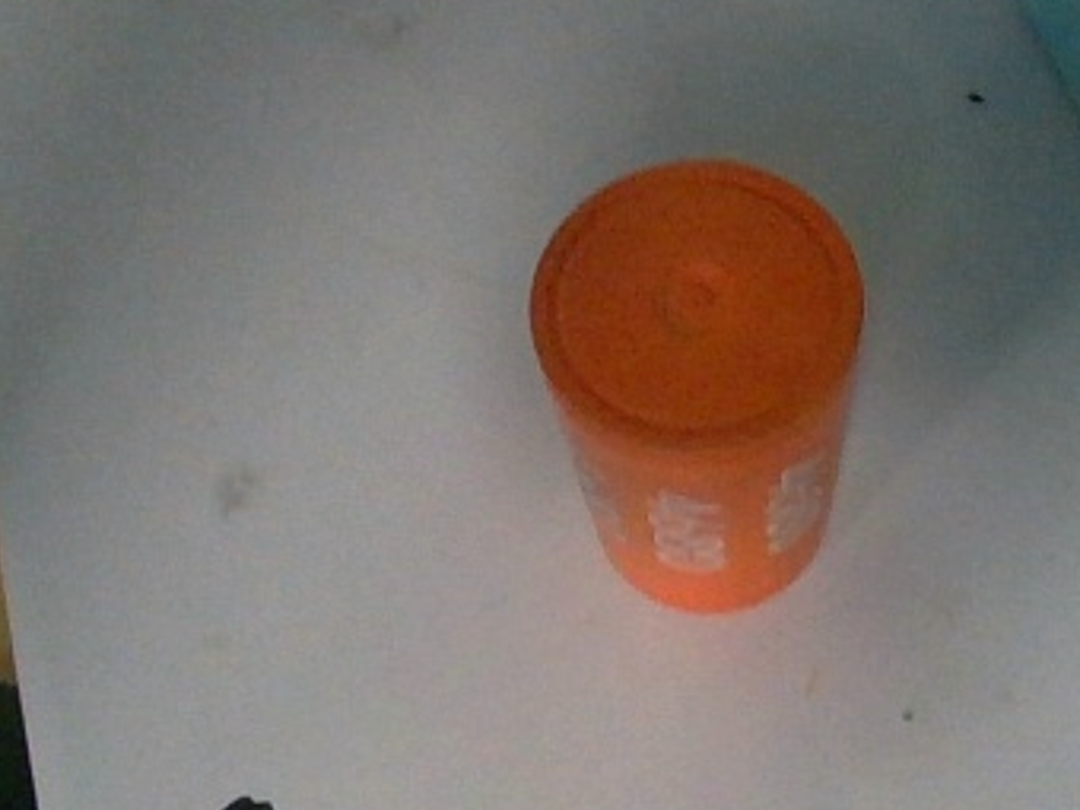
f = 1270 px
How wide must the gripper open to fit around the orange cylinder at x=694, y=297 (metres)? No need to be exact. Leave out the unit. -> 0.04
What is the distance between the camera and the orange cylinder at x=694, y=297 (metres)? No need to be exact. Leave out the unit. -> 0.17
